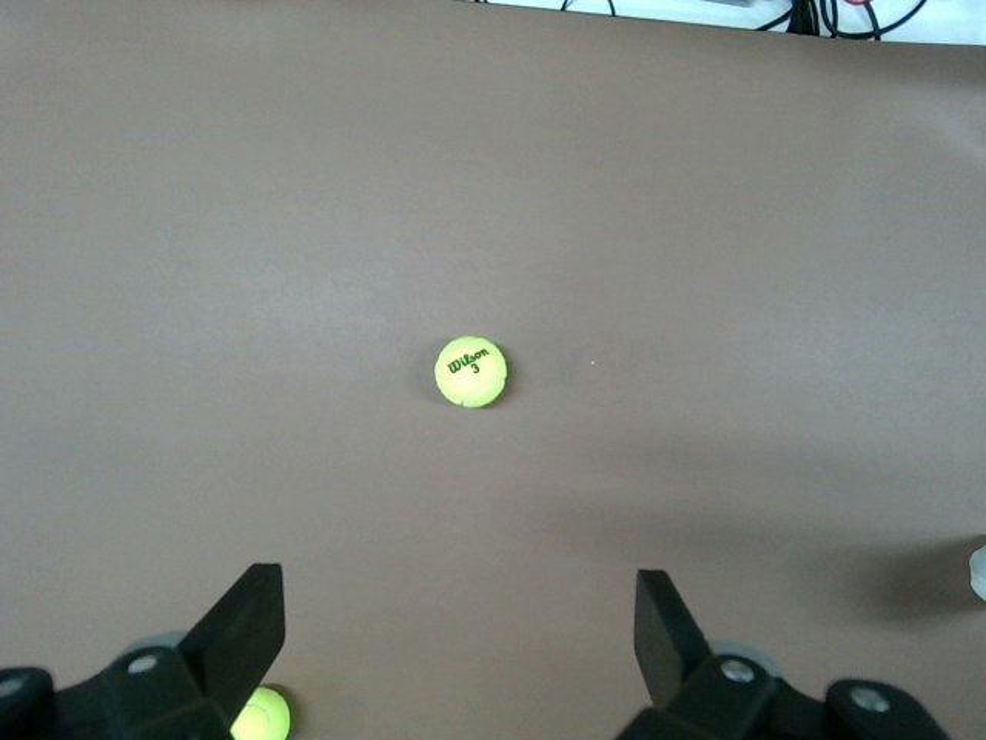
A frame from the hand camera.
Q: How far would my fingertips travel in a straight line to get to the tennis ball seen at (470, 369)? Round it.
A: 40 cm
